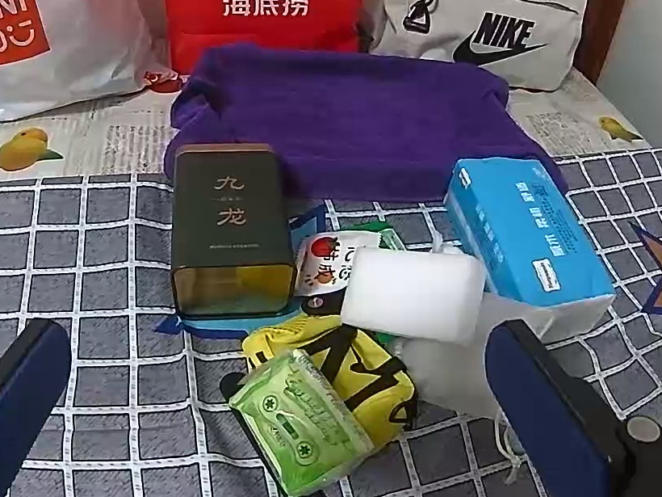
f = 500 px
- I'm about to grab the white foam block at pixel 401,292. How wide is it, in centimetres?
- 5.0 cm.
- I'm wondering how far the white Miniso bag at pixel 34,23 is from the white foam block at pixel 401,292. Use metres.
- 0.396 m.
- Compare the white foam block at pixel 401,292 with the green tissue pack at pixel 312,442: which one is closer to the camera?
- The green tissue pack.
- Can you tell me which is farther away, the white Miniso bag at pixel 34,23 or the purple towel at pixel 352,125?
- The purple towel.
